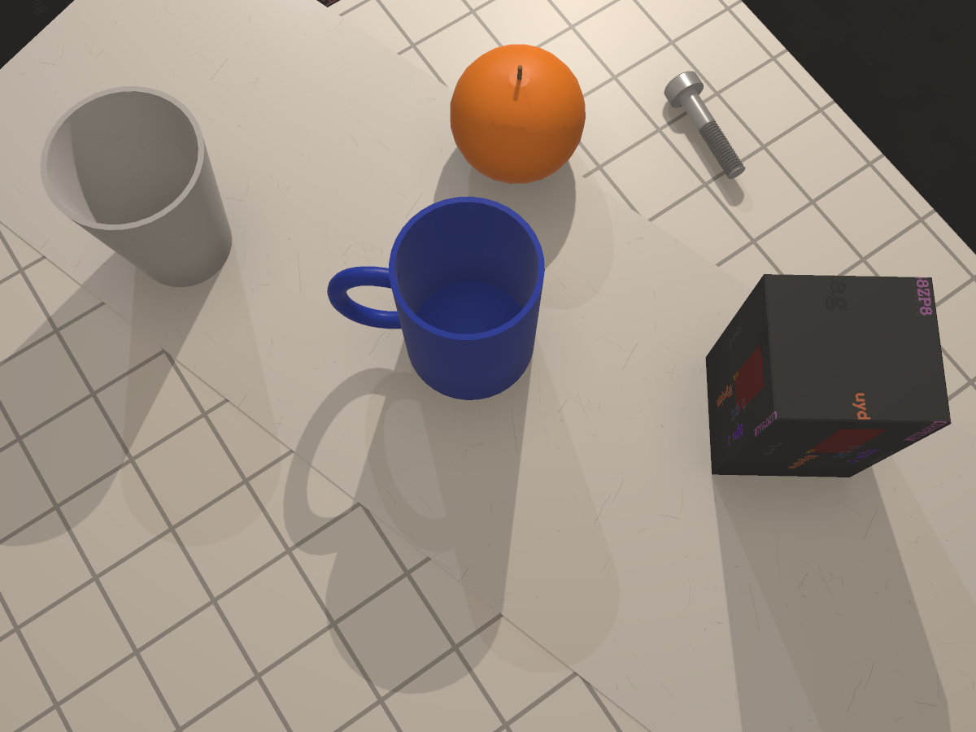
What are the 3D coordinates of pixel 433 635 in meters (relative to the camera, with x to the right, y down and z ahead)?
(-0.029, 0.143, 0.501)

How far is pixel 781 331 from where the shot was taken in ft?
1.388

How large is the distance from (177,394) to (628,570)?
0.894 ft

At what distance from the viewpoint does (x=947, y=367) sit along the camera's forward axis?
547mm

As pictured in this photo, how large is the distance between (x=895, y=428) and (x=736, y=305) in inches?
6.13

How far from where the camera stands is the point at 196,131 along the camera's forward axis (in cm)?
47.7

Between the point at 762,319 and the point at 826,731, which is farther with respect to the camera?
the point at 826,731

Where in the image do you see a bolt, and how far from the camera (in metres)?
[703, 119], 0.578 metres

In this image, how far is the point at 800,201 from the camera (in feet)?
1.902

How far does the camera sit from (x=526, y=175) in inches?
21.40

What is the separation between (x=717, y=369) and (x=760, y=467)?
5.7cm

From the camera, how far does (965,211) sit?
0.752 meters

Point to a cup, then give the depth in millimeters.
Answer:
[137,177], 541 millimeters

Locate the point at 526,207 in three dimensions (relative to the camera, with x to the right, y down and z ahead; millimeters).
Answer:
(24, -97, 577)

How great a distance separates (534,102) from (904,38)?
0.355m

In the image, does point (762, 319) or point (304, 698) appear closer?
point (762, 319)

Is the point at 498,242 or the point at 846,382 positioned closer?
the point at 846,382

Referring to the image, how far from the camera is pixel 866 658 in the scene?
497 millimetres

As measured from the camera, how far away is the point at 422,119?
1.956 feet
